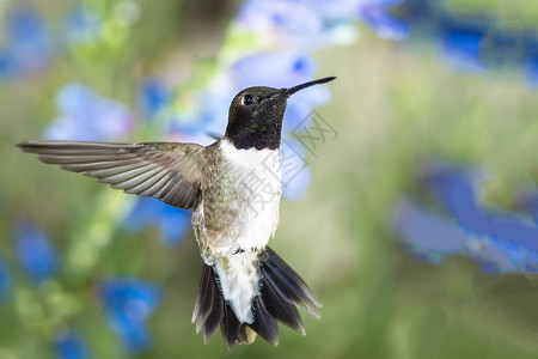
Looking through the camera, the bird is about 24.1 cm away.
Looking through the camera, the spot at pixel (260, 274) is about 24.6 cm away.
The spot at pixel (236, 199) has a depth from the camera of 24.0 cm.
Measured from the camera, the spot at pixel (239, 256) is 24.9 cm away.
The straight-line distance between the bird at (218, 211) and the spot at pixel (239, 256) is 1.6 cm.
